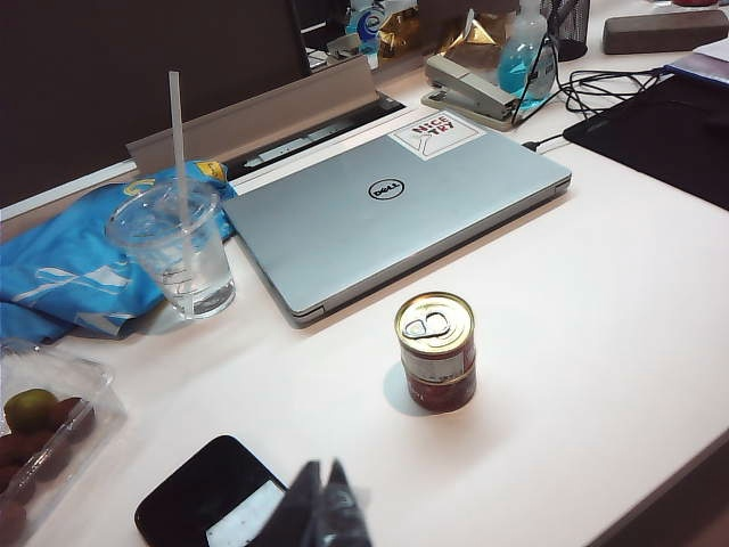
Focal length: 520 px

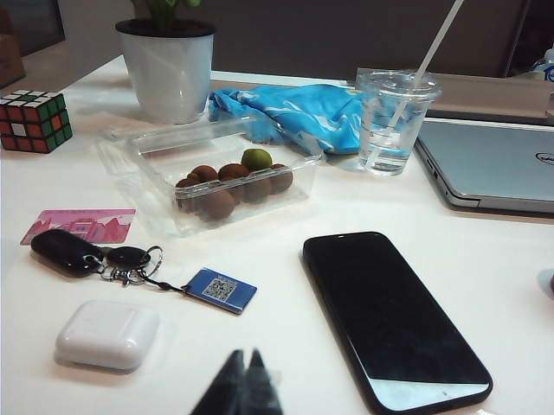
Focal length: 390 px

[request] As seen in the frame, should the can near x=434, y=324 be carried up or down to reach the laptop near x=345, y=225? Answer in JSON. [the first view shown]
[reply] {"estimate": "up"}
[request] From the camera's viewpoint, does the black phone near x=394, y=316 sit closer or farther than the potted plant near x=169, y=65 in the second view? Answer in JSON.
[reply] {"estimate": "closer"}
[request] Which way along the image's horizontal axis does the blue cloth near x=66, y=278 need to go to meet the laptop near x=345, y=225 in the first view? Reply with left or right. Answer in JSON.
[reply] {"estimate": "right"}
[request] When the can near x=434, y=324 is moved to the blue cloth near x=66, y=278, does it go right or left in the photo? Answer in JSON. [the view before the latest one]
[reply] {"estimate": "left"}
